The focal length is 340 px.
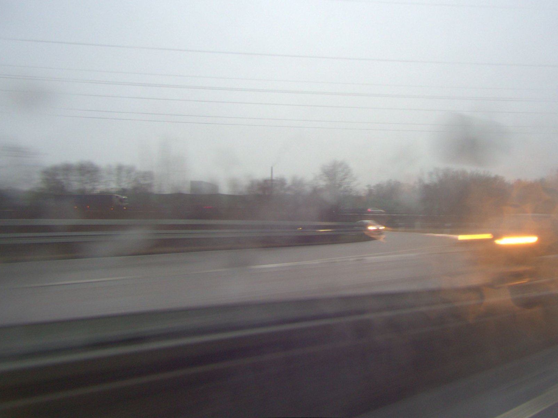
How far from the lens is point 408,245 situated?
44.6 feet

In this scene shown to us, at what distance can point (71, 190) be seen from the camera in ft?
50.1

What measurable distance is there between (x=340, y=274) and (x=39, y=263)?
9.26m

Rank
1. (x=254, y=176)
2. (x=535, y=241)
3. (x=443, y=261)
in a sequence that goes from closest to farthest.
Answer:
(x=443, y=261) < (x=535, y=241) < (x=254, y=176)

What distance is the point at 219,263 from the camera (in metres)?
9.31

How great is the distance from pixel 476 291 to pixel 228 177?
30169 millimetres

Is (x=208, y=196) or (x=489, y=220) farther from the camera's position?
(x=208, y=196)

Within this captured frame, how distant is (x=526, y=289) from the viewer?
5.14m

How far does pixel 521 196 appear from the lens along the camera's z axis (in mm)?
46543

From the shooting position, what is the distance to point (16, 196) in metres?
14.5

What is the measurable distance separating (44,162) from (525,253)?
19.0m

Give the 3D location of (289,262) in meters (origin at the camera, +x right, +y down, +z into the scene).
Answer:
(0.31, 1.44, 9.66)

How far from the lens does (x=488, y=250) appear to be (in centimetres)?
1108

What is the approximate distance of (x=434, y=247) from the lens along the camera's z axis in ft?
42.4

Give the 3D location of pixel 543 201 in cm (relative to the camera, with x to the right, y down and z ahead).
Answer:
(3667, -96, 4522)

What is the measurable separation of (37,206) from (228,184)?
1995 centimetres

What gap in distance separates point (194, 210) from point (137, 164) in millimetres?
11418

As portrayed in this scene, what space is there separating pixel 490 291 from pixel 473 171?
1.84m

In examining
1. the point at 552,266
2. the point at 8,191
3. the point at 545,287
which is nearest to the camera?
the point at 545,287

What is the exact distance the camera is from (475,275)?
229 inches

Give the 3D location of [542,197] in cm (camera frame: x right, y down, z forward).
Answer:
(3636, -150, 4492)

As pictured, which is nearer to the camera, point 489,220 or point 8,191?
point 489,220
